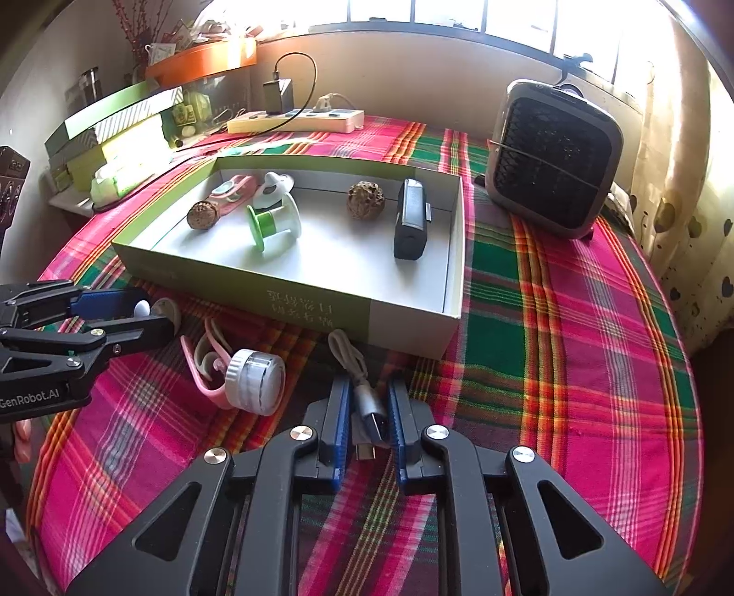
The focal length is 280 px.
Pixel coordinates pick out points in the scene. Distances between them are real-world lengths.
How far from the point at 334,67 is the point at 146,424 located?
0.669m

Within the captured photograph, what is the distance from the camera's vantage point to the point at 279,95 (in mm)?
363

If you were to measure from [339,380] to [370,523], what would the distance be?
6.3 cm

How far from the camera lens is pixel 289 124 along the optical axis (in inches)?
14.94

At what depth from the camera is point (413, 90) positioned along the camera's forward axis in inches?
17.14

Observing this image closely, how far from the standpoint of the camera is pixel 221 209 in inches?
8.19

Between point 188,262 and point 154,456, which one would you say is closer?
point 154,456

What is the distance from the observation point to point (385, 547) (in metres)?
0.082

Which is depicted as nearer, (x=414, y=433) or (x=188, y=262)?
(x=414, y=433)

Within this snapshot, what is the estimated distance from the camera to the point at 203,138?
43.0 centimetres

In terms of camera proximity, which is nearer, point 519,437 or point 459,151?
point 519,437

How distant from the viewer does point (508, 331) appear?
0.489 ft

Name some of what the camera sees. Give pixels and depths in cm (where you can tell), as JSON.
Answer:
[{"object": "box", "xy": [320, 302], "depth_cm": 12.4}, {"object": "white round light", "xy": [255, 380], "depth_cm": 10.2}, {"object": "plaid worktop", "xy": [573, 366], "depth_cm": 13.3}, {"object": "USB cable", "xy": [353, 366]}]

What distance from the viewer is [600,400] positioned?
4.63 inches

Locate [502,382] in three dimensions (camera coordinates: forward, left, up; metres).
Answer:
(0.129, -0.070, -0.038)

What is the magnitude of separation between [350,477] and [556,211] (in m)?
0.249

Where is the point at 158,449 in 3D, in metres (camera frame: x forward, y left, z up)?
(0.099, 0.103, -0.070)

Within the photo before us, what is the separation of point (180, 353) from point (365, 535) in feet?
0.437
